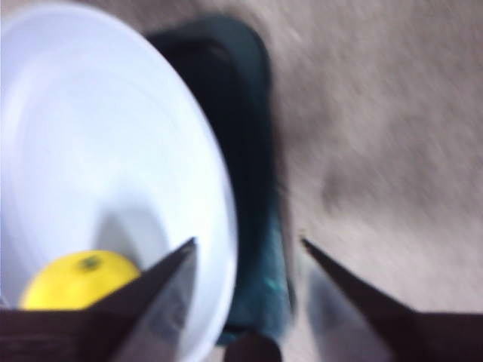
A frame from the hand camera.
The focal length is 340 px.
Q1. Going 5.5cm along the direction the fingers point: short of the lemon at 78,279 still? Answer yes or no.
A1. No.

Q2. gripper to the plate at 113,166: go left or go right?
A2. Left.

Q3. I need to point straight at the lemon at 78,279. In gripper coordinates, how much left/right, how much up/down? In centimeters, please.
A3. Left by 7.8cm, down by 2.7cm.

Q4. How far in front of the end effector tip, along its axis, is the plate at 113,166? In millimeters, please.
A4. Around 76mm.

